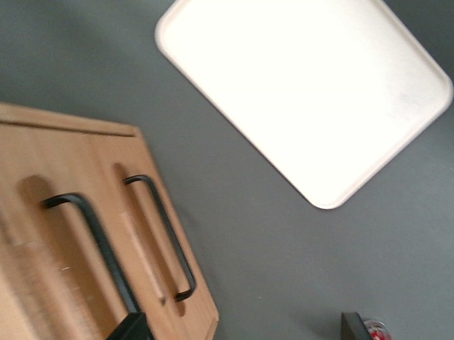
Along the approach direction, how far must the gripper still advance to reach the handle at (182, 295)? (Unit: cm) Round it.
26 cm
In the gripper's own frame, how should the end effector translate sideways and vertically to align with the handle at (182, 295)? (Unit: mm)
93 mm to the left; 96 mm down
